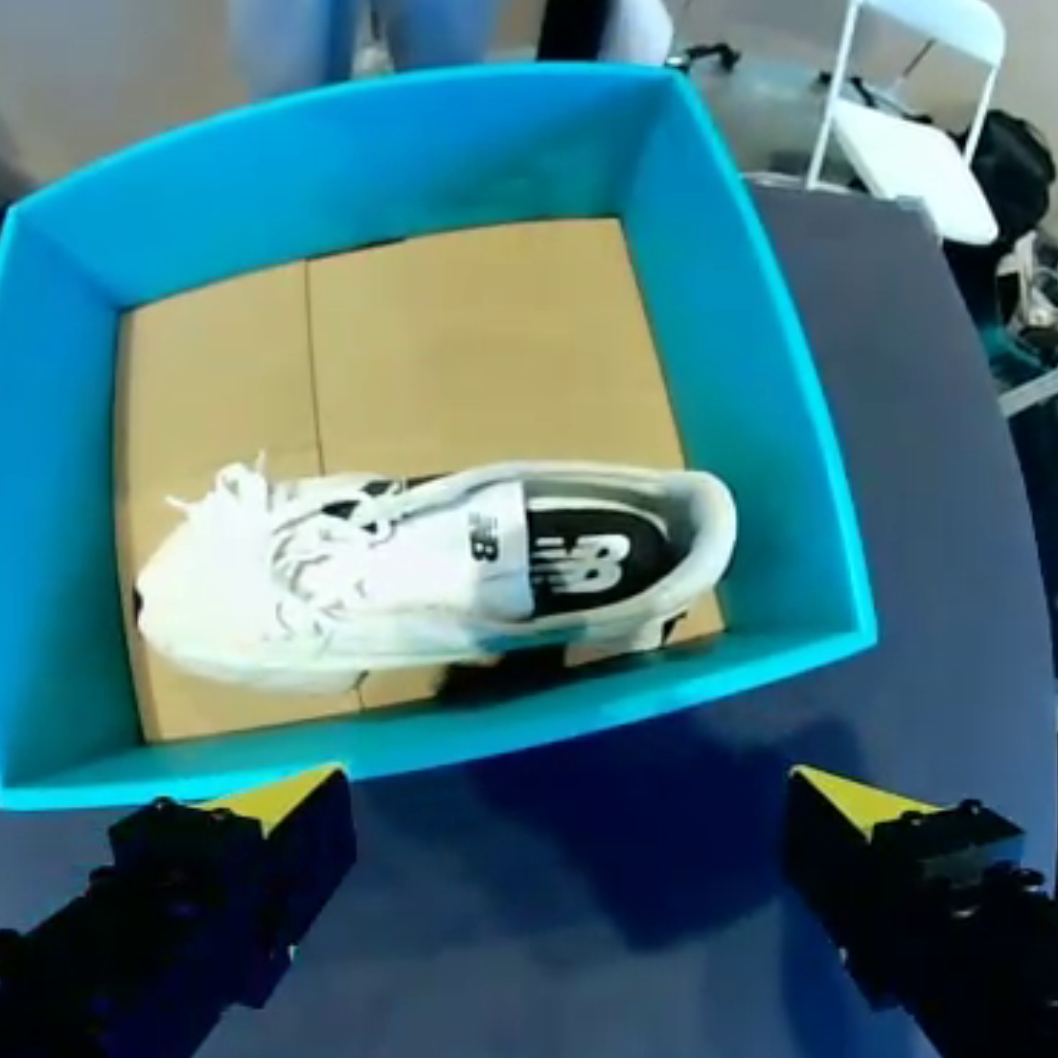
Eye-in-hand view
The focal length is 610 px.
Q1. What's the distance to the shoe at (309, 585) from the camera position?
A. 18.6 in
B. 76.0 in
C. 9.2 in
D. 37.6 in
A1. C

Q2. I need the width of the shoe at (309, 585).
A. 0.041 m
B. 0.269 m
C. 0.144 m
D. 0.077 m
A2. D

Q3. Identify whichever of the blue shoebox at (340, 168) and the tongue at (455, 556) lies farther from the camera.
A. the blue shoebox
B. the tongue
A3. A

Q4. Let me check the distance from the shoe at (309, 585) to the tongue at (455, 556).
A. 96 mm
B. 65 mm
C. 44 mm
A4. B

